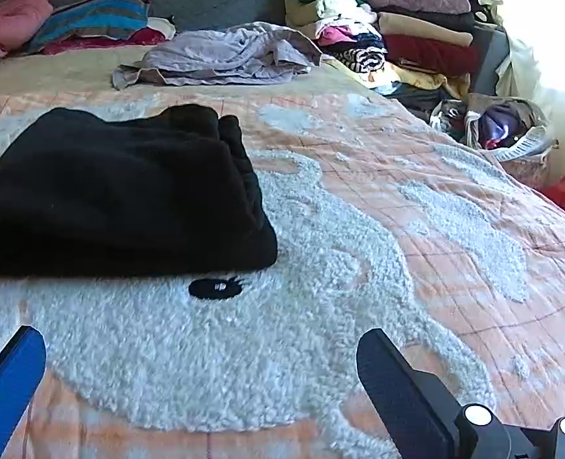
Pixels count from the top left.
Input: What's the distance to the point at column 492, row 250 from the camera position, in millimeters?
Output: About 296 mm
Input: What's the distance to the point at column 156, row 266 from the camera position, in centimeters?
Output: About 22.0 cm
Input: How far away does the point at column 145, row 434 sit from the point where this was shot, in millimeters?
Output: About 137 mm
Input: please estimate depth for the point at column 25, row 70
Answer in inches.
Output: About 38.8 in
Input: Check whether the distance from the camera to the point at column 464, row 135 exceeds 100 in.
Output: No
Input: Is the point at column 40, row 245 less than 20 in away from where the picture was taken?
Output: Yes
